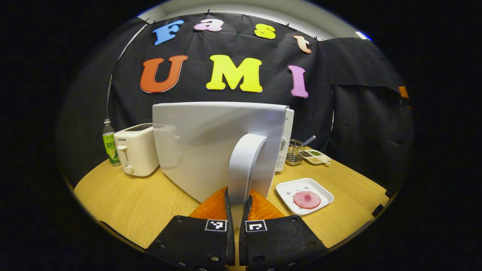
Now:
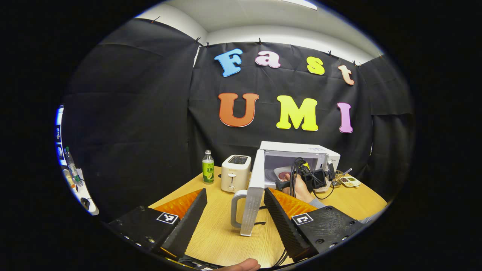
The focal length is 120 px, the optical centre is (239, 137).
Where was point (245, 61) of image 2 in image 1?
[183, 29]
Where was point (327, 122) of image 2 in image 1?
[275, 84]
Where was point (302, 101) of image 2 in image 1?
[243, 60]
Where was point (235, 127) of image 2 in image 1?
[155, 93]
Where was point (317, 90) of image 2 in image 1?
[263, 51]
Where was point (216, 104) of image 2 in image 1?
[139, 71]
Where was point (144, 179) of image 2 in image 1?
out of view
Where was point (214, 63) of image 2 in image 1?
[150, 36]
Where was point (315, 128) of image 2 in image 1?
[259, 89]
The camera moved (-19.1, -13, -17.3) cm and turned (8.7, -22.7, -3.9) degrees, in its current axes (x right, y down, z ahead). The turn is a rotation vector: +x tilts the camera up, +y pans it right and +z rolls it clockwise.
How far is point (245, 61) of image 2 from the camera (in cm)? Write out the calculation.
Same point in image 1: (183, 29)
Lens distortion: too large to triangulate
Depth by eye ≈ 86.5 cm
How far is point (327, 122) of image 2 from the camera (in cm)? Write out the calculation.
Same point in image 1: (275, 84)
Lens distortion: too large to triangulate
Depth by eye ≈ 77.4 cm
